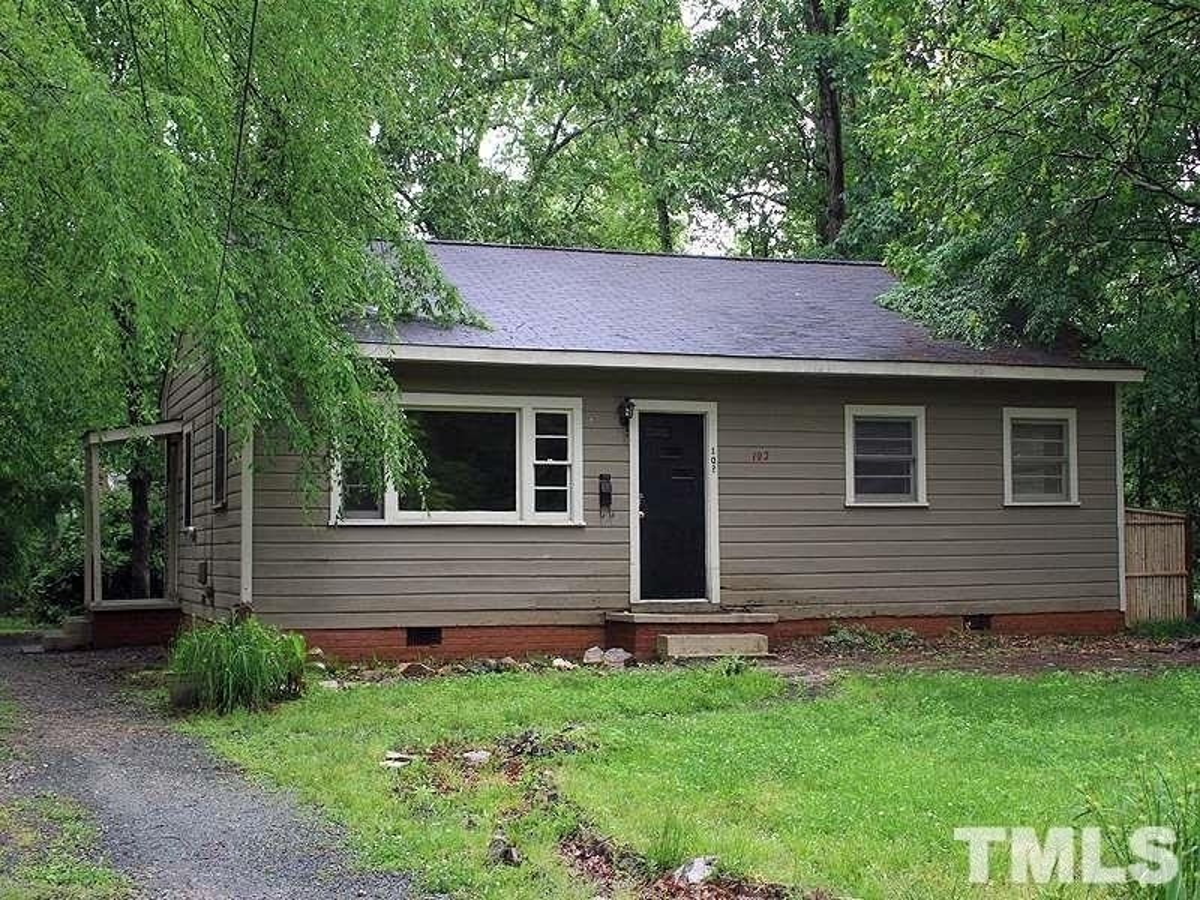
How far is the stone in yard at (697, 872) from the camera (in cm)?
471.5
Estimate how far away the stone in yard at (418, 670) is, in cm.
1077.3
